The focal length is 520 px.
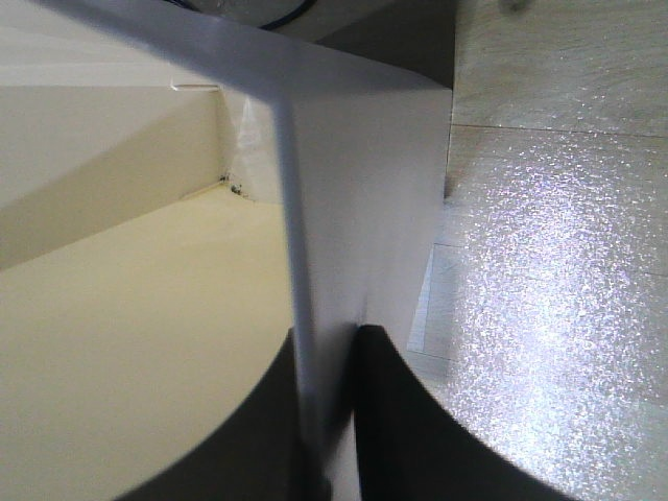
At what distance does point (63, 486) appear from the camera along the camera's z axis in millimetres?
202

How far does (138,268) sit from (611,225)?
456 mm

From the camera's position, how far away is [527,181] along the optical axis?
55.7 centimetres

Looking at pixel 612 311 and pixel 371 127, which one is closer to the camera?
pixel 371 127

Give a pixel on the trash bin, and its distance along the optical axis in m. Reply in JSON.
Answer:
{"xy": [344, 157], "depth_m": 0.095}

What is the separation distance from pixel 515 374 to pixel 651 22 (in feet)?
1.26

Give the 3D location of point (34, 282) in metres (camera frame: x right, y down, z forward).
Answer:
(-0.212, 0.034, 0.370)

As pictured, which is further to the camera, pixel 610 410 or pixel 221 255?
pixel 610 410

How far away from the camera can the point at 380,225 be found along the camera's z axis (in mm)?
137

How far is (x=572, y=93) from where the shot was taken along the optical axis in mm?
532

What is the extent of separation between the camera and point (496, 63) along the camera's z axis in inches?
21.70

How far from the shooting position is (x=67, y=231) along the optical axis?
41.7cm

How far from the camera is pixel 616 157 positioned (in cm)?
52.6

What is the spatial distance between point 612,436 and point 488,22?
1.507 ft

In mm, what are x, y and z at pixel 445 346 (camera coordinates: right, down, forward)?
(130, 132, 608)

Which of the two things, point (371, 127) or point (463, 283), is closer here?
point (371, 127)

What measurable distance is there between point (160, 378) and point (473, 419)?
453 mm

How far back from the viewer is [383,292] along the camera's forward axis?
0.16 m
